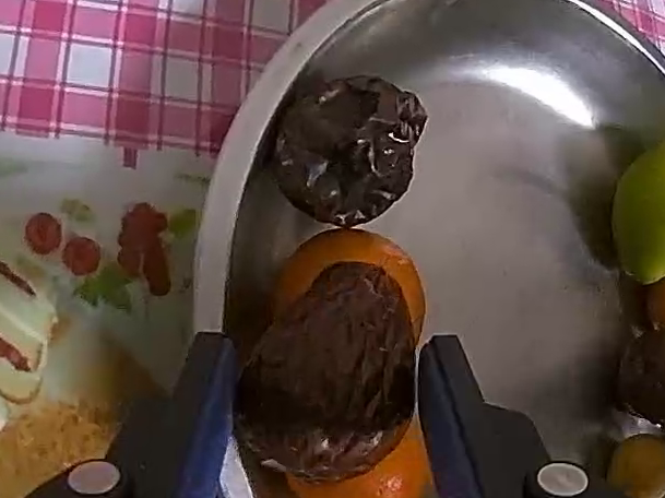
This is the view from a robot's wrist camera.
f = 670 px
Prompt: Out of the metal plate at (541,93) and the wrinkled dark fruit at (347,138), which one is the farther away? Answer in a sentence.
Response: Ranking the metal plate at (541,93) and the wrinkled dark fruit at (347,138) by depth, the farther comes out as the metal plate.

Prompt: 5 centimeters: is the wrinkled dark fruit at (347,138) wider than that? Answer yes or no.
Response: no

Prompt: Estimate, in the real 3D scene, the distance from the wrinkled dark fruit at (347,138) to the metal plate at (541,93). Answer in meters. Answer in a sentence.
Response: distance from the wrinkled dark fruit at (347,138) to the metal plate at (541,93) is roughly 0.113 meters

